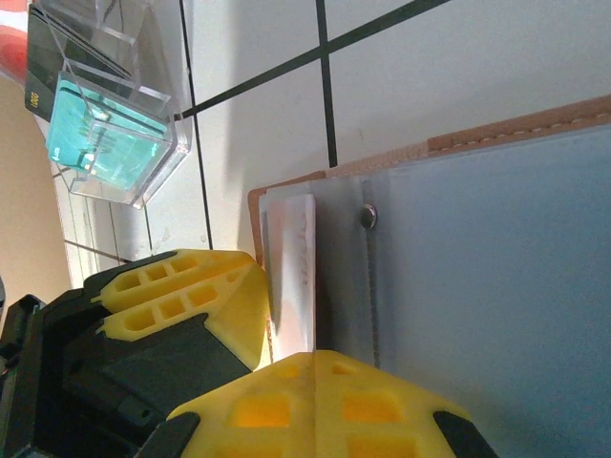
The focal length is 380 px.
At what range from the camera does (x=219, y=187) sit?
194mm

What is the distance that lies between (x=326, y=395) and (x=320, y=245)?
0.068m

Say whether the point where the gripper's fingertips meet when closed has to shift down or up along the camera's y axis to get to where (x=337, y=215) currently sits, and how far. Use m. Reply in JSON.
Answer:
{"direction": "up", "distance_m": 0.040}

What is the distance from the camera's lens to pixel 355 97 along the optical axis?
11.9 centimetres

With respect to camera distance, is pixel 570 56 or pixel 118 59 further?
pixel 118 59

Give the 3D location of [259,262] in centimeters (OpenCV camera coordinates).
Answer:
(-2.1, 1.4, 17.1)

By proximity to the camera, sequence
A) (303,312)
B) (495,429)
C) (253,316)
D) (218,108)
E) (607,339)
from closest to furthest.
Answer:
(607,339) → (495,429) → (303,312) → (253,316) → (218,108)

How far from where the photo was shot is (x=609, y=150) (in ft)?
0.232

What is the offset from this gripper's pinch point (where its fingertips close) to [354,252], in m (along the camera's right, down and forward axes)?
(0.014, -0.028, 0.027)

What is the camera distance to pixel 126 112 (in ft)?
0.661

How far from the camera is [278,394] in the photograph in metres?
0.070

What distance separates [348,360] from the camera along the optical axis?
0.083 m

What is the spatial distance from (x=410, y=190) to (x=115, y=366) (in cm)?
10.4

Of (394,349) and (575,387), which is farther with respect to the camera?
(394,349)

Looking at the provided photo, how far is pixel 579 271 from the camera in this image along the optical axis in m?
0.076

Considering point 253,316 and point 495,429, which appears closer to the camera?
point 495,429

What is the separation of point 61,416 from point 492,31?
0.159m

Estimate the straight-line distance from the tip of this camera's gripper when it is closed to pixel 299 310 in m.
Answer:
0.033

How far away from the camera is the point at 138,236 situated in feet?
1.000

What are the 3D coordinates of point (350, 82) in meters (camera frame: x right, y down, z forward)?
(0.014, -0.048, 0.119)

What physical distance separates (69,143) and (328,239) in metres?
0.198

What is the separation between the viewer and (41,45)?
20.0 cm

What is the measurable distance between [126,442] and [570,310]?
0.143 metres

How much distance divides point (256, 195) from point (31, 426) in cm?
11.0

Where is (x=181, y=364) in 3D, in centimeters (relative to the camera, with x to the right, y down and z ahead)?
(-4.2, 4.5, 12.8)

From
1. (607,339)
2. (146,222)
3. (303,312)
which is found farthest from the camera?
(146,222)

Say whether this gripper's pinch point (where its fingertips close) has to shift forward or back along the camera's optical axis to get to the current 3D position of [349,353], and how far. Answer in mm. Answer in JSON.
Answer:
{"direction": "forward", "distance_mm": 36}
